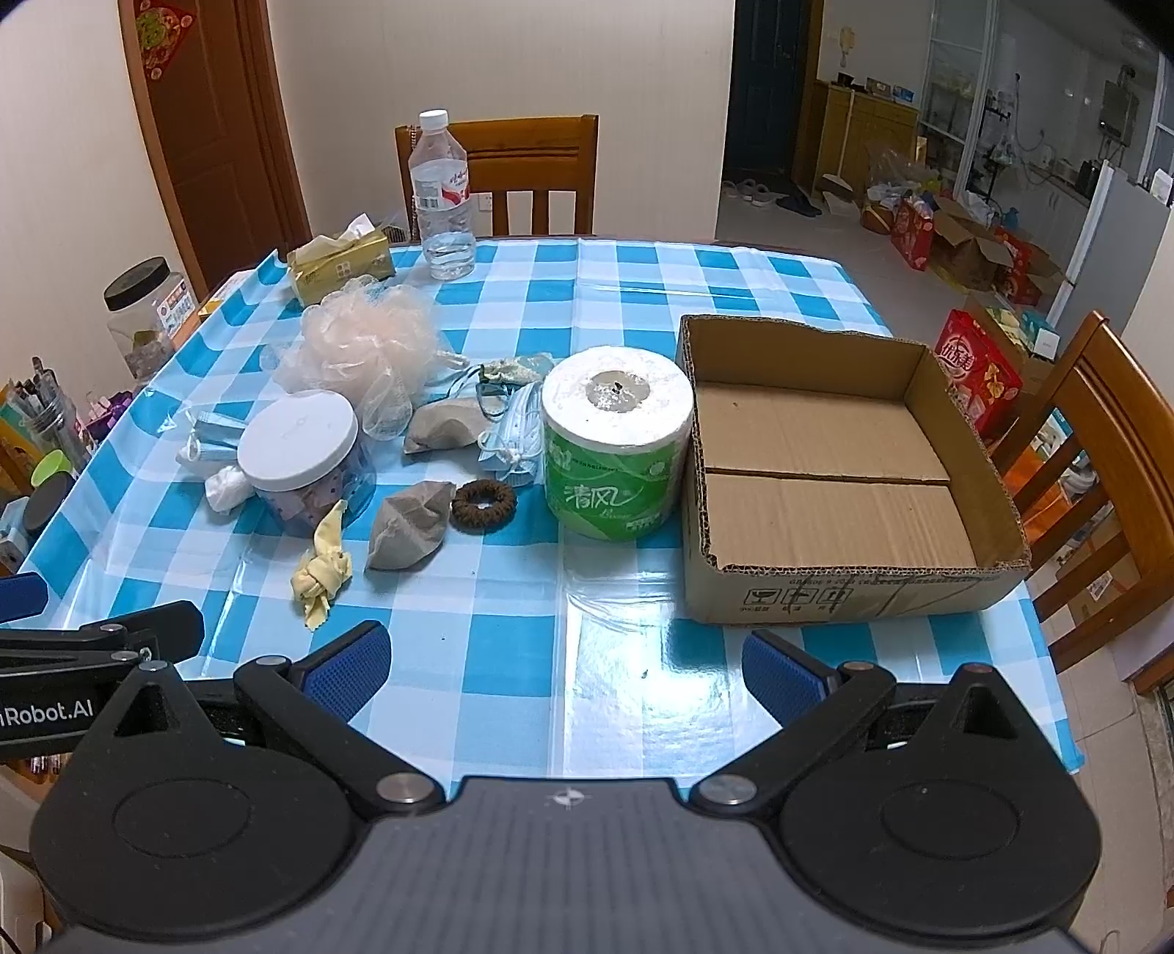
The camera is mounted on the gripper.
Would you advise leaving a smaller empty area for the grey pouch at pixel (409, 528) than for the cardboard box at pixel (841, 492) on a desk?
Yes

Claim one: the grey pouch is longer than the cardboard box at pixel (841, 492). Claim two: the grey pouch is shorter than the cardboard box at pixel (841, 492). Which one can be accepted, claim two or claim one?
Claim two

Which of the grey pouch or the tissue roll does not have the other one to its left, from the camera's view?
The grey pouch

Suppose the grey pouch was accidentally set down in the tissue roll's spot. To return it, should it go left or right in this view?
Left

